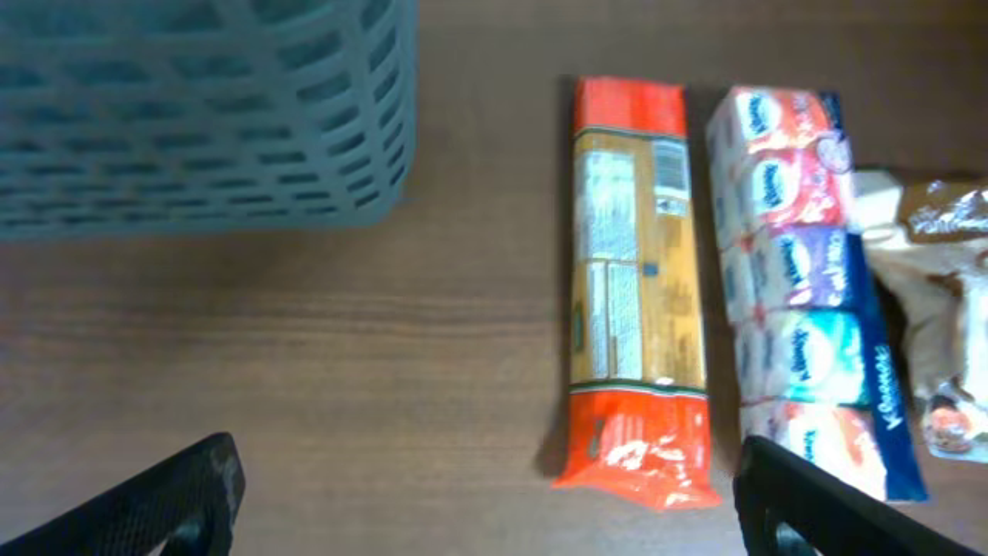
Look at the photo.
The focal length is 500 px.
(1) To crop this photo so the multicoloured pack @ 818,385 is cut out but the orange pack @ 639,423 stays in, which side should be trimmed: right or left?
Solution: right
(2) Does nudging the orange pack @ 639,423 on its right side, as the camera sees it, move it closer or farther, relative to the multicoloured pack @ 818,385?
Solution: farther
